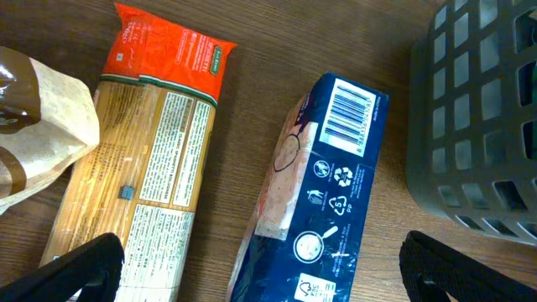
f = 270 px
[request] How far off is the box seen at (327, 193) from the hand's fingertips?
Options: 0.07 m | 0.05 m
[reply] 0.07 m
